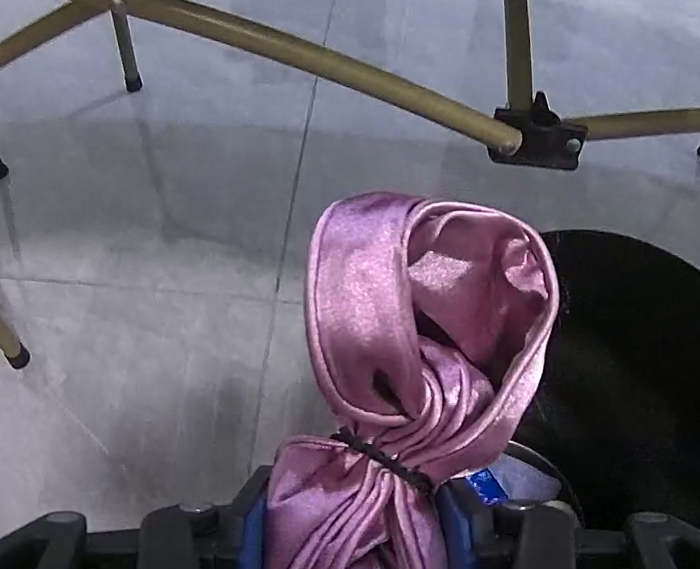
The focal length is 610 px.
What's the depth of the round black bin located at x=673, y=406 in this frame? 36 cm
what is distance of the spot at x=414, y=508 to the camera 12 cm
Determine whether the spot at x=523, y=513 or the spot at x=14, y=506 is closer to the camera. The spot at x=523, y=513
Depth estimate for the spot at x=131, y=396, please. 54 cm
how far away is the spot at x=278, y=322 from the camera in this shot 59 cm
